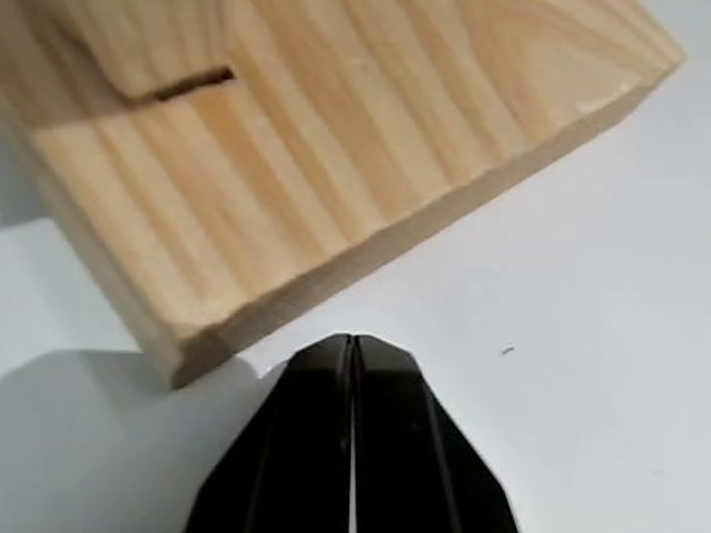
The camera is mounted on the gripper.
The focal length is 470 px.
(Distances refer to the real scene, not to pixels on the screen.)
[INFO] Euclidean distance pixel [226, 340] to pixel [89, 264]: 1.2 in
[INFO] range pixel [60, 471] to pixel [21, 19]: 3.3 in
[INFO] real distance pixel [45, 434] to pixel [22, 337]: 0.8 in
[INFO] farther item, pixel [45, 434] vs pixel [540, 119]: Pixel [540, 119]
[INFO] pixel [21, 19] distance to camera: 3.7 in
